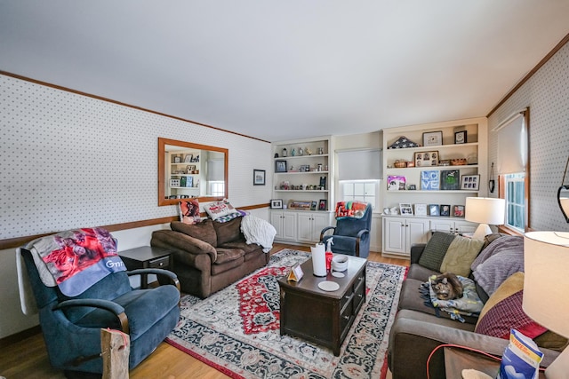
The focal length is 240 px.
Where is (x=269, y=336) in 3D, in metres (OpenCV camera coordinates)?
(-0.13, 1.29, 2.06)

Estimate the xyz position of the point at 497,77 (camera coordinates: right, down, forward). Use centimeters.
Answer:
(208, -109, 230)

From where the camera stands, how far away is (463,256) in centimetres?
228

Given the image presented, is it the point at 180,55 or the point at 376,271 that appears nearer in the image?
the point at 180,55

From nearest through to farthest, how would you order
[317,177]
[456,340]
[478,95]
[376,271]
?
[456,340] < [478,95] < [376,271] < [317,177]

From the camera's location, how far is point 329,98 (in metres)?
2.80

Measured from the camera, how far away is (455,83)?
242 cm

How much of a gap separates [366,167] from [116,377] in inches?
183

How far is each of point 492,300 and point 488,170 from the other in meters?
3.13

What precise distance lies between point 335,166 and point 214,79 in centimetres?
334

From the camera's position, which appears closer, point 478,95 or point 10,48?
point 10,48

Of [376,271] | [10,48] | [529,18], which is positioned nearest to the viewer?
[529,18]

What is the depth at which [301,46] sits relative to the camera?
175cm

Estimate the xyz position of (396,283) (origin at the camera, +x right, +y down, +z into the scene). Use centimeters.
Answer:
(146, 124, 309)

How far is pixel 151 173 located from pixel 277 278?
2.27 meters

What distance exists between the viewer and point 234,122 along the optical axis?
3.82 m

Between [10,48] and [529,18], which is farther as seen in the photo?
[10,48]

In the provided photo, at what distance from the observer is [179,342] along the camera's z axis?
2016mm

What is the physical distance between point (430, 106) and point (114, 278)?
4.09 m

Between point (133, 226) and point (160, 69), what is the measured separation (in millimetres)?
1958

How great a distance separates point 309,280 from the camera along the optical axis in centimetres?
212

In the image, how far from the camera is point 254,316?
238 cm

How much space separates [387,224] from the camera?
14.0ft
